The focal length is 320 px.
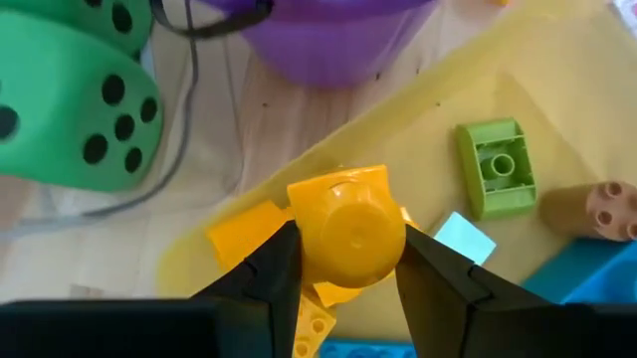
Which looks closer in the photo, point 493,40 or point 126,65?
point 126,65

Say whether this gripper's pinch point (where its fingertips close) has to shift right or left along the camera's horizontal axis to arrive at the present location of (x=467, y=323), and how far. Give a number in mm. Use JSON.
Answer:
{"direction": "right", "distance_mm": 18}

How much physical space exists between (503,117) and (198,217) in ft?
0.719

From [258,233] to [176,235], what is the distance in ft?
0.305

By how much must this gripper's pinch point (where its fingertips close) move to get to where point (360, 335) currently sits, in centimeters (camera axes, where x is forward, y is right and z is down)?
(9.7, 1.6, 8.1)

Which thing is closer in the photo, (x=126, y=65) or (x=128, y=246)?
(x=126, y=65)

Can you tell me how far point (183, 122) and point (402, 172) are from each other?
0.519 feet

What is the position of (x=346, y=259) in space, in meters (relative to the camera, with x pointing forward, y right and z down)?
(0.079, 0.007, 0.019)

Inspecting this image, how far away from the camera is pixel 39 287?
0.728 ft

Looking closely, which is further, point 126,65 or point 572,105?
point 572,105

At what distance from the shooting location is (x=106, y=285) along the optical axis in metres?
0.219

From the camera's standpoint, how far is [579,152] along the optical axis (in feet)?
0.697

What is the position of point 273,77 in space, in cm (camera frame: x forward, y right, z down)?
(23.2, -3.3, -7.4)

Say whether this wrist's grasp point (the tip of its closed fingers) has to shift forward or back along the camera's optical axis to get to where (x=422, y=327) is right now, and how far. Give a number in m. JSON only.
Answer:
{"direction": "back", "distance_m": 0.029}

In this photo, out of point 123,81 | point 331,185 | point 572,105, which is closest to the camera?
point 331,185

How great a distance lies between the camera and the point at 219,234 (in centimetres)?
16.0

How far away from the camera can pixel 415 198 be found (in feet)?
0.707

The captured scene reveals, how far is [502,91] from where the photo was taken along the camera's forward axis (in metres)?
0.221

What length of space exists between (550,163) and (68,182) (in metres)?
0.287

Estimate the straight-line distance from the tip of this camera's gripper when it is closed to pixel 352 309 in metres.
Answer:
0.119

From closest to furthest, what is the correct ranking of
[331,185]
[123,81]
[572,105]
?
1. [331,185]
2. [123,81]
3. [572,105]

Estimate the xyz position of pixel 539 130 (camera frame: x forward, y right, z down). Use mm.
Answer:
(216, 149, -33)

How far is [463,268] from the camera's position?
0.072 meters

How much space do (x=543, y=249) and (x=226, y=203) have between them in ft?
0.692

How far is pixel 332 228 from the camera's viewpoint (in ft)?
0.261

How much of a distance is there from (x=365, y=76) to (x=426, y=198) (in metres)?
0.090

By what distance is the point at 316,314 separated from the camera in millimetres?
174
